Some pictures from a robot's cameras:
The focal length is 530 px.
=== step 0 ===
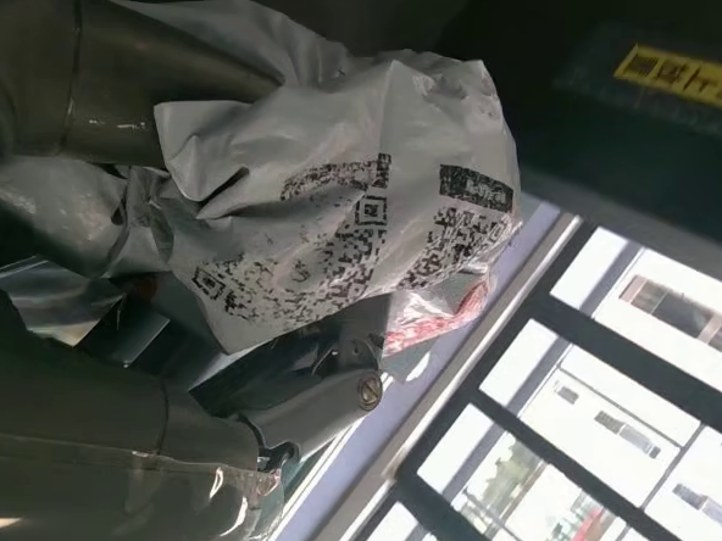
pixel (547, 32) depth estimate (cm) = 31.7
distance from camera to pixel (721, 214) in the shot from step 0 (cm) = 23.7
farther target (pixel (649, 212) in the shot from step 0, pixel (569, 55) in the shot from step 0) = pixel (569, 55) in the shot from step 0
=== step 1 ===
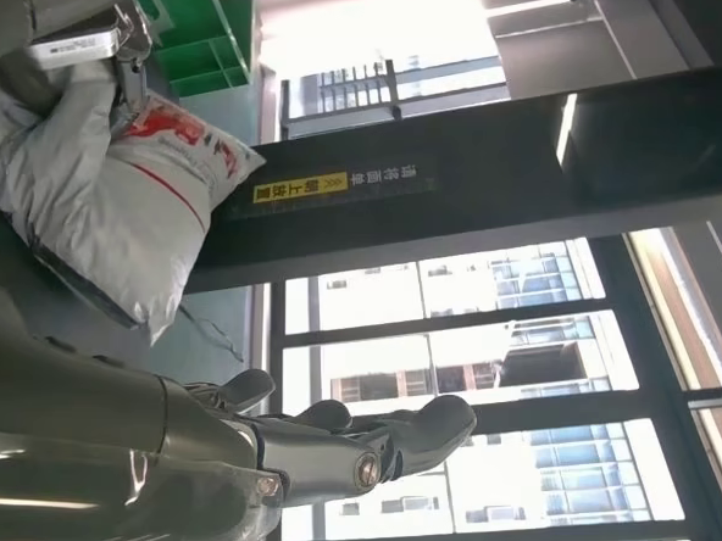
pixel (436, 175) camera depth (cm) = 45.7
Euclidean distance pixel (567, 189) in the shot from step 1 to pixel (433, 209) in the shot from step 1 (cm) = 10.6
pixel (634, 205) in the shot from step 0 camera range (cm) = 25.5
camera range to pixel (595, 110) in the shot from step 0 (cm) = 28.3
